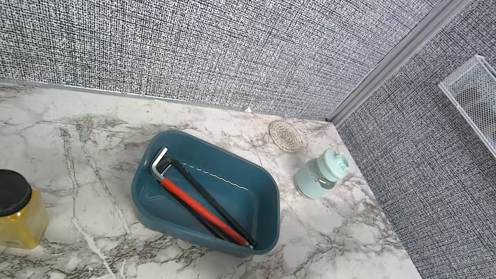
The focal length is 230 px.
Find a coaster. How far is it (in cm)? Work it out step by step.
Location: (285, 136)
Edge pixels: (270, 122), (299, 150)
Size in the image = √((299 - 270)² + (150 - 122)²) = 40 px
Real size ≈ 10.7 cm
Distance from the camera = focal length × real size / size in the image = 230 × 10.7 / 40 = 61.5 cm
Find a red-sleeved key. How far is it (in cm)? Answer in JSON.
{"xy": [199, 208], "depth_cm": 39.8}
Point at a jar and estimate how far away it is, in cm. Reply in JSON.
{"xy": [6, 208], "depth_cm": 21.6}
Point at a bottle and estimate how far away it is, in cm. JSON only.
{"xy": [318, 174], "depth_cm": 51.6}
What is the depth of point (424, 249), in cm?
63.6
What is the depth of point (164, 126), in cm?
47.4
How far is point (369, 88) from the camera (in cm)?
74.5
